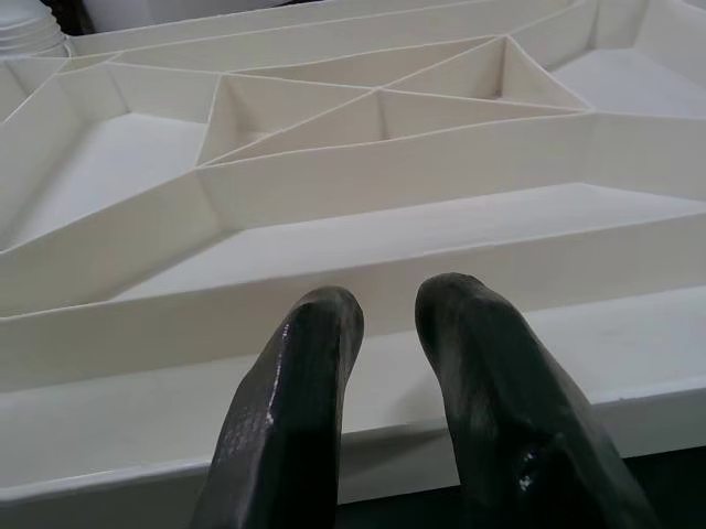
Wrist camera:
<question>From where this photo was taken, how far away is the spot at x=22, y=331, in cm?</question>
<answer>approx. 12.8 cm</answer>
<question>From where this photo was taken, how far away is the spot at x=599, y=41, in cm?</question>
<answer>approx. 27.9 cm</answer>
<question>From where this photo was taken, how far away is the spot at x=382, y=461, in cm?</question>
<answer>approx. 9.9 cm</answer>
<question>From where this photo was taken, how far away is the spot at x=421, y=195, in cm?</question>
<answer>approx. 18.9 cm</answer>
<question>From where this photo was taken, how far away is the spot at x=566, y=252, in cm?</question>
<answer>approx. 13.2 cm</answer>
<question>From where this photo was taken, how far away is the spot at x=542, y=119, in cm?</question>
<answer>approx. 17.2 cm</answer>
